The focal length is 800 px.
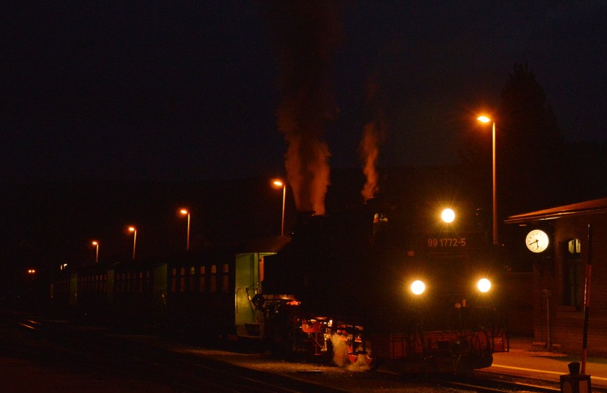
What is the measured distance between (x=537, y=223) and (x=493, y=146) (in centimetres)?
272

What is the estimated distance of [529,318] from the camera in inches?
1099

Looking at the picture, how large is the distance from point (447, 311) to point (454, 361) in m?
0.89

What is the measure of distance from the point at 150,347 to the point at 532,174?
83.4 ft

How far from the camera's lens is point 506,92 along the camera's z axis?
44.9 m

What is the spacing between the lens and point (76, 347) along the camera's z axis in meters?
24.1

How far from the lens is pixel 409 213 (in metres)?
14.6

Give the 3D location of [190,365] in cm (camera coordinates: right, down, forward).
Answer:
(-253, 378, 1808)

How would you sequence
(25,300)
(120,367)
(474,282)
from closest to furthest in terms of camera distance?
(474,282)
(120,367)
(25,300)

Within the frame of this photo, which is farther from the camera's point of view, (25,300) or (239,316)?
(25,300)

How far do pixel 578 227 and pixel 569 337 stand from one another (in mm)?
2882

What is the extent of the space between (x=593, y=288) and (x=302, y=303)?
24.7 ft

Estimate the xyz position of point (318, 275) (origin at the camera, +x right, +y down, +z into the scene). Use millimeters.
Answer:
(326, 1674, 17040)

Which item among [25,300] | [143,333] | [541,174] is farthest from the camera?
[25,300]

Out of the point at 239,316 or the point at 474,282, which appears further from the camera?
the point at 239,316

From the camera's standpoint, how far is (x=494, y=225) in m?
18.9

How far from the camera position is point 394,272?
1426 centimetres

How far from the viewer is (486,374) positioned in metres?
15.5

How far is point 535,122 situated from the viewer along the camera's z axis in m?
43.4

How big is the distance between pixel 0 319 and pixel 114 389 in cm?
3617

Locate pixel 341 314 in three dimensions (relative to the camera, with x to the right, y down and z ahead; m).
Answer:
(0.76, 2.33, 15.86)

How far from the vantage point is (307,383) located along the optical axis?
45.8ft
